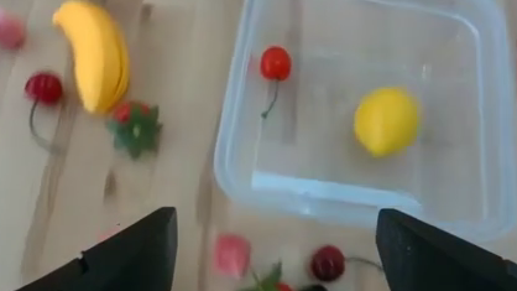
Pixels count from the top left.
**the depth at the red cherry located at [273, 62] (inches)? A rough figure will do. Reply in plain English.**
The red cherry located at [273, 62] sits 11in from the camera.

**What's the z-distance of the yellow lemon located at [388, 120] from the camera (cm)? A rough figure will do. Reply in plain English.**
In this image, the depth of the yellow lemon located at [388, 120] is roughly 27cm.

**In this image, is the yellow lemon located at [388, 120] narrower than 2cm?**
No

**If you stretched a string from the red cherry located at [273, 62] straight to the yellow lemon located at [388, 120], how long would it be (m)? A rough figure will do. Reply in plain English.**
Between the red cherry located at [273, 62] and the yellow lemon located at [388, 120], the distance is 0.09m.

